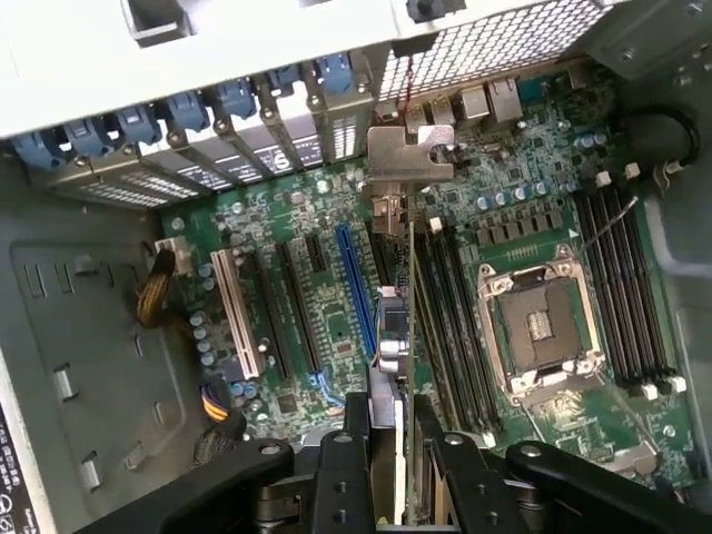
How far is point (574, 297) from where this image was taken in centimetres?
30.1

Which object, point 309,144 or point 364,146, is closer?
point 309,144

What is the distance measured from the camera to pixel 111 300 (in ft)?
0.74

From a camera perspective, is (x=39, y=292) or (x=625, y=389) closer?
(x=39, y=292)

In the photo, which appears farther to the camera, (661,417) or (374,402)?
(661,417)

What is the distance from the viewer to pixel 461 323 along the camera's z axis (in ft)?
0.98

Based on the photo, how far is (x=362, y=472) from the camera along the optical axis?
0.09m

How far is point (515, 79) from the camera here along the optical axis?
270 mm

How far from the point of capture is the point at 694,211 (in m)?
0.26

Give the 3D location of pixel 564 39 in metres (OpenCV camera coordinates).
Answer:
(0.110, -0.123, 0.228)

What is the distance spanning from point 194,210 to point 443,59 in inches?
7.20

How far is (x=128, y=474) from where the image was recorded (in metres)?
0.20

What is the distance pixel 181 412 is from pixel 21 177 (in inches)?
6.12

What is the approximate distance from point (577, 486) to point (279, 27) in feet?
0.49

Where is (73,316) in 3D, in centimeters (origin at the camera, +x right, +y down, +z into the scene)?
(-12.5, 2.0, 19.2)

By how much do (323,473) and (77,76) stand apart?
142 millimetres

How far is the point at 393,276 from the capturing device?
0.29m

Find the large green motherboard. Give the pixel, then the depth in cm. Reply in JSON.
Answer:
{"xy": [284, 217], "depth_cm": 29.5}
